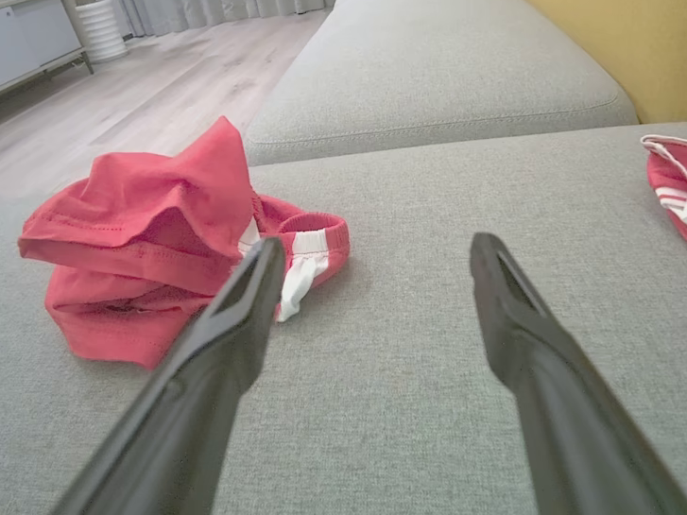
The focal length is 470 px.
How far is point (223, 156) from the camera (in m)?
0.279
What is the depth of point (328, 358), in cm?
24.9
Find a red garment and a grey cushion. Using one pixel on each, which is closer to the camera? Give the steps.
Red garment: at (148, 230), depth ≈ 25.5 cm
Grey cushion: at (434, 62), depth ≈ 71.5 cm
Comparison: 25.5 < 71.5
Closer to the camera: red garment
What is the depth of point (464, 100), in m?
0.622
